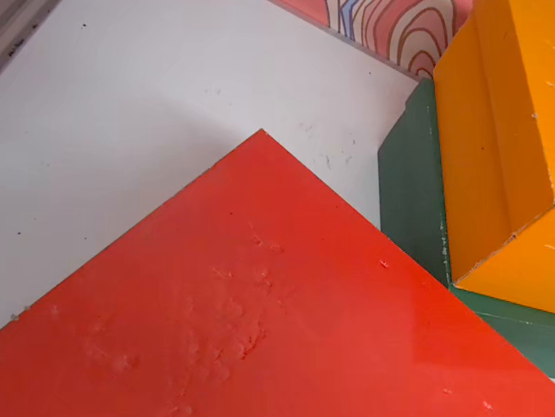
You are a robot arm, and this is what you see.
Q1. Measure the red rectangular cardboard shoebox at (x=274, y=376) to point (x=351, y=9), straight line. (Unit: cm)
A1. 54.5 centimetres

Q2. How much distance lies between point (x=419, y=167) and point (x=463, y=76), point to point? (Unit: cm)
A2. 8.8 centimetres

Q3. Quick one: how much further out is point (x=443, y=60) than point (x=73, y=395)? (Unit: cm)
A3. 21.8 centimetres

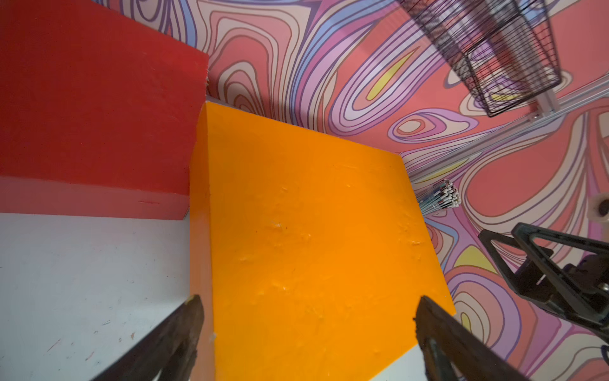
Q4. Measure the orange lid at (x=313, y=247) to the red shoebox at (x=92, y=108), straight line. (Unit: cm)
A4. 28.9 centimetres

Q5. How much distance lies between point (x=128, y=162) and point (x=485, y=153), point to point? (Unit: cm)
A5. 92.9 centimetres

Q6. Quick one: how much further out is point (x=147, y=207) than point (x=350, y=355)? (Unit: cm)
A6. 10.1 centimetres

